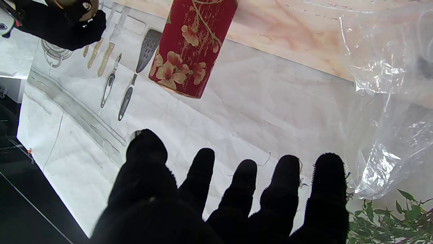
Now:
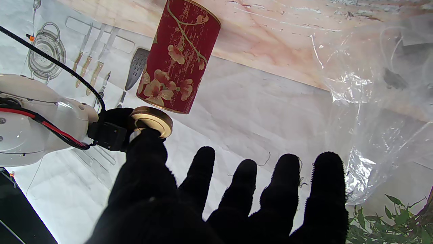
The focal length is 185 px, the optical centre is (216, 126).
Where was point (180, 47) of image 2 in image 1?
[194, 28]
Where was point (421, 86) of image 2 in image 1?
out of view
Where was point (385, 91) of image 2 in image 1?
[418, 81]
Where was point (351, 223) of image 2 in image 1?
[359, 215]
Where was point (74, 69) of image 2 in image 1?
[86, 49]
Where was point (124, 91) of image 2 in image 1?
[135, 74]
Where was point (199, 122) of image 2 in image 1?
[209, 107]
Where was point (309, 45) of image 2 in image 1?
[333, 29]
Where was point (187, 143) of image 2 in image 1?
[197, 128]
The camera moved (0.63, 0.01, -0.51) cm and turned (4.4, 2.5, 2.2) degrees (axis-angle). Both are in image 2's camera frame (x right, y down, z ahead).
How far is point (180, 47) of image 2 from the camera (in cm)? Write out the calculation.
In image 1: (194, 28)
Lens distortion: small
Without the rotation = (194, 28) rotated by (-4.4, -2.5, -2.2) degrees = (183, 46)
Disparity in x = 183 - 180 = 3 px, too small to triangulate
Depth by eye ~ 28.2 cm
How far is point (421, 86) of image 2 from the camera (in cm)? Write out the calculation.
In image 1: out of view, so can't triangulate
Depth by eye ~ 14.6 cm
